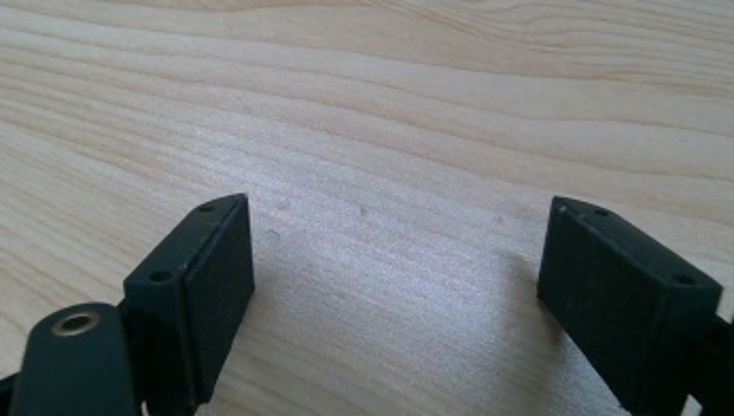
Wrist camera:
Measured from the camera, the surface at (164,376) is 64 millimeters away.
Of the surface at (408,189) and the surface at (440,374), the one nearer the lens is the surface at (440,374).
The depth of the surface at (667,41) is 145 millimeters.
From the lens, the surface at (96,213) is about 113 millimeters away.
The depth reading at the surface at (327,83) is 134 millimeters.
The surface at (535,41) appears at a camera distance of 144 millimeters.
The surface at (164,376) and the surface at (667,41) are 165 millimeters apart.
